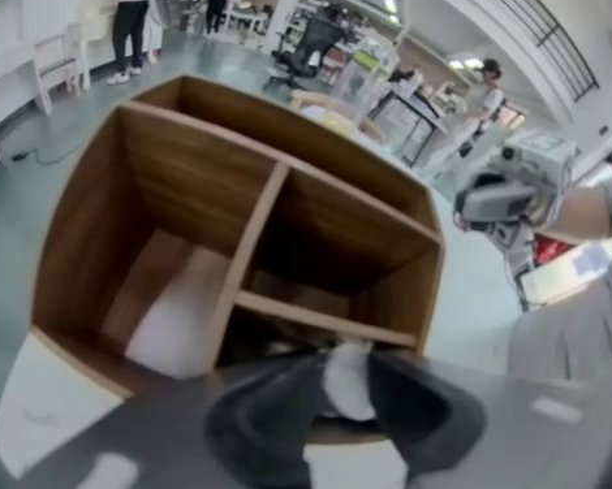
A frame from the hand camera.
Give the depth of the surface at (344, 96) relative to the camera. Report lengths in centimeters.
27.0 cm.

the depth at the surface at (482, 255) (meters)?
The depth is 0.345 m.

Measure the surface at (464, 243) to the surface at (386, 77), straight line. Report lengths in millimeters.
~349 mm

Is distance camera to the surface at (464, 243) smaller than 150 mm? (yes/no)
No

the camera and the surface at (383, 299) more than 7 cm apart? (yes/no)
Yes

